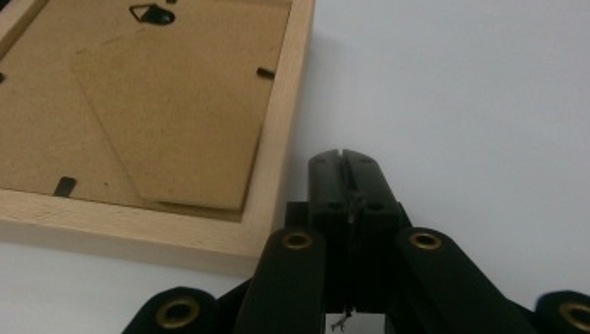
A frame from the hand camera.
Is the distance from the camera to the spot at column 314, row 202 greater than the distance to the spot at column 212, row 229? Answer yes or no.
No
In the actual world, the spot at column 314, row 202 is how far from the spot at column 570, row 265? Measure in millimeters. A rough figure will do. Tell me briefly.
The distance is about 115 mm.
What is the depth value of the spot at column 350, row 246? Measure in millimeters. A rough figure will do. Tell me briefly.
It's roughly 77 mm from the lens.
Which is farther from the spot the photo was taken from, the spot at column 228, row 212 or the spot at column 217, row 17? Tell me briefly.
The spot at column 217, row 17.
